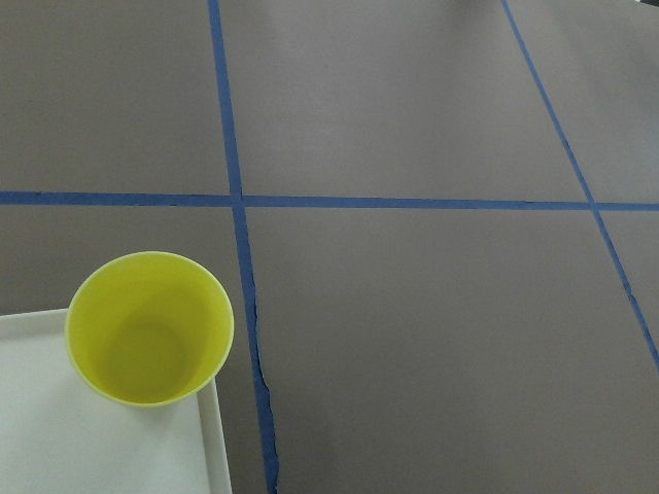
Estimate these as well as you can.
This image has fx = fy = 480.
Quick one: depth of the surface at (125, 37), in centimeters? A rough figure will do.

That's 40 cm.

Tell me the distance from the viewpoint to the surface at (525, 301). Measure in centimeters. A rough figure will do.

The depth is 44 cm.

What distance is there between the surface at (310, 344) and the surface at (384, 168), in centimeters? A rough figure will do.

Best guess: 18 cm.

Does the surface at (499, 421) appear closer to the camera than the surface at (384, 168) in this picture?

Yes.

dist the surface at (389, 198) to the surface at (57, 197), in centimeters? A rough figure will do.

Close to 26 cm.

